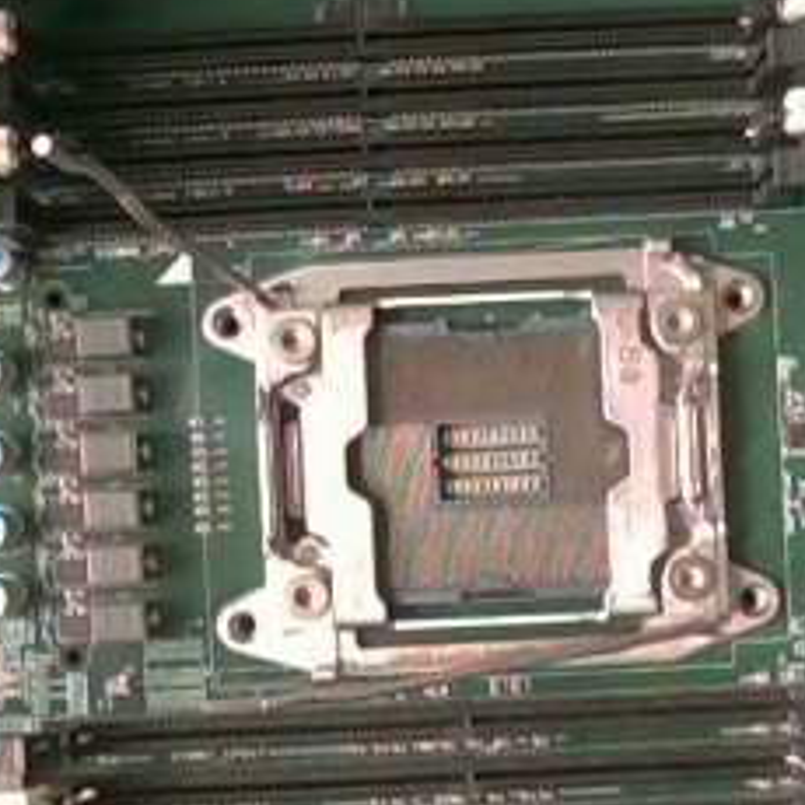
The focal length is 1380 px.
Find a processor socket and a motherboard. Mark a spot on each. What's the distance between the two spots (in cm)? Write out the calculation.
Processor socket: pixel (488, 428), depth ≈ 25.3 cm
Motherboard: pixel (404, 505), depth ≈ 25.3 cm
Gap across the image ≈ 2.1 cm
Depth gap = 25.3 − 25.3 = 0.0 cm
Straight-line distance = √(gap across the image² + depth gap²) = √(2.1² + 0.0²) = 2.1 cm
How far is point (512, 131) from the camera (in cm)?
25.2
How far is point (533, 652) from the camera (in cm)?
25.4
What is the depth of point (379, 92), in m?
0.253
